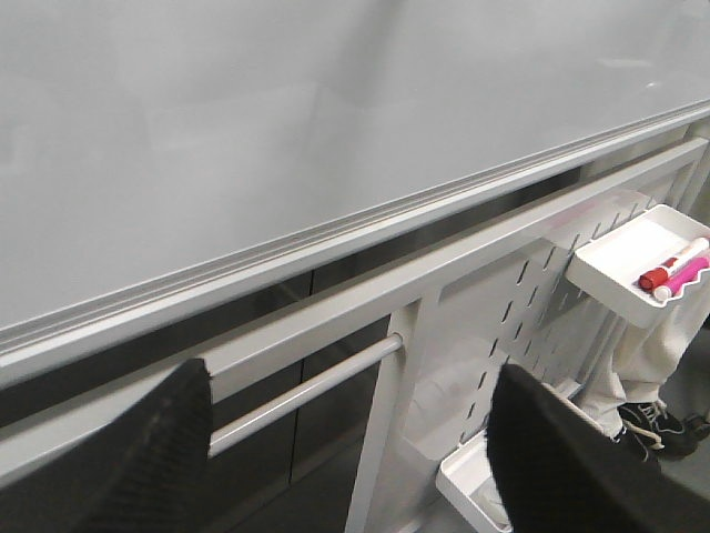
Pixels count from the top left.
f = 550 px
Query: Which is nearer to the camera, would you say: the point at (434, 58) or the small white tray at (638, 250)? Answer in a sentence.
Result: Of the two, the point at (434, 58) and the small white tray at (638, 250), the one nearest the camera is the point at (434, 58).
